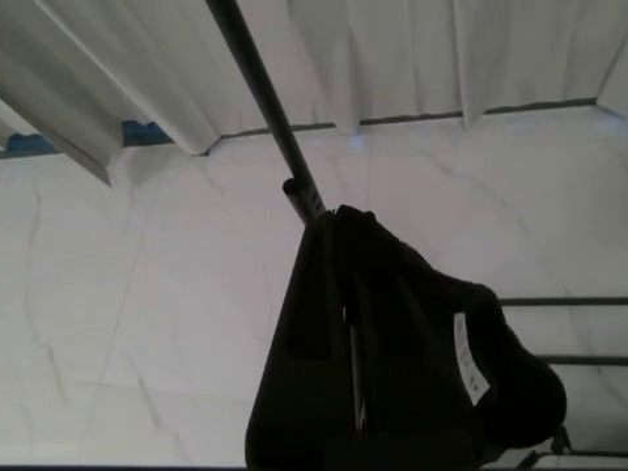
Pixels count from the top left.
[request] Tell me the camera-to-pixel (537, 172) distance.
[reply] Roughly 1.23 m.
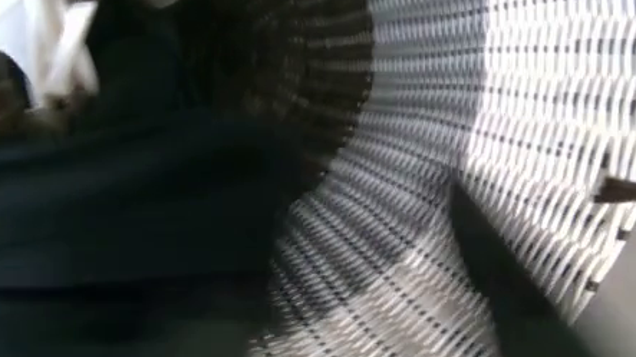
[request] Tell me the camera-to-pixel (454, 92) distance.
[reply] Roughly 0.41 m.
